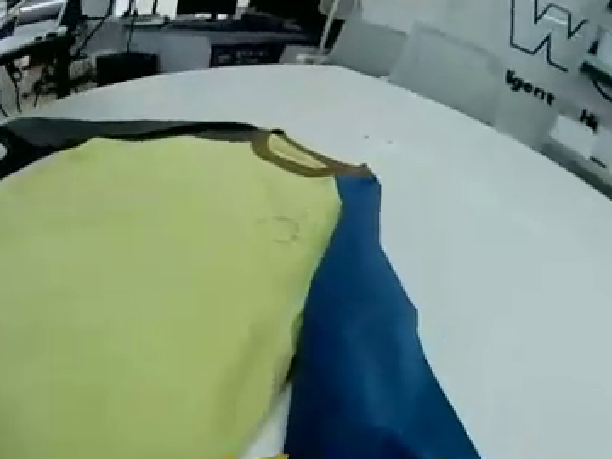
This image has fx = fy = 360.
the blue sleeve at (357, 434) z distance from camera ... 11.9 centimeters
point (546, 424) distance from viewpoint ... 15.5 centimeters
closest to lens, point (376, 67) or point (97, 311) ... Point (97, 311)
